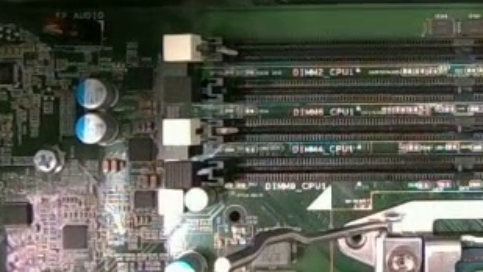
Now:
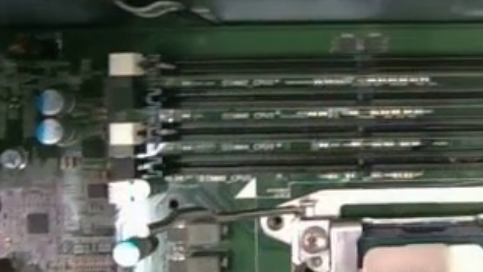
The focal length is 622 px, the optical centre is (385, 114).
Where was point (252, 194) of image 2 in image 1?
[327, 206]
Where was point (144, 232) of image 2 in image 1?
[200, 249]
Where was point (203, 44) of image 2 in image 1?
[271, 26]
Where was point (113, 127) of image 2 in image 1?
[166, 124]
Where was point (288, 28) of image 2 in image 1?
[372, 8]
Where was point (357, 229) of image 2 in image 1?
[455, 248]
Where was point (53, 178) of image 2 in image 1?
[94, 184]
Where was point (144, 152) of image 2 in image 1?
[200, 154]
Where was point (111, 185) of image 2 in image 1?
[161, 192]
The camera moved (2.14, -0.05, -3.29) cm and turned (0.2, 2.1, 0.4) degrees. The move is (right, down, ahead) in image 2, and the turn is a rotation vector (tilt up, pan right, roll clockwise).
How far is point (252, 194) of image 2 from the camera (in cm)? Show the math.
In image 1: (327, 206)
Lens distortion: small
Without the rotation = (327, 206) rotated by (-0.2, -2.1, -0.4) degrees = (305, 209)
Parallax in x = 305 - 252 = 53 px
Pixels from centre = 305 - 385 = -80 px
Depth = (focal length * move right - pixels from centre * move ahead) / parallax = (622 * 2.14 - (-80) * (-3.29)) / 53 = (1331.08 - 263.2) / 53 = 1067.88 / 53 = 20.1 cm
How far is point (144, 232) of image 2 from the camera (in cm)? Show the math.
In image 1: (200, 249)
Lens distortion: small
Without the rotation = (200, 249) rotated by (-0.2, -2.1, -0.4) degrees = (176, 254)
Parallax in x = 176 - 144 = 32 px
Pixels from centre = 176 - 385 = -209 px
Depth = (focal length * move right - pixels from centre * move ahead) / parallax = (622 * 2.14 - (-209) * (-3.29)) / 32 = (1331.08 - 687.61) / 32 = 643.47 / 32 = 20.1 cm
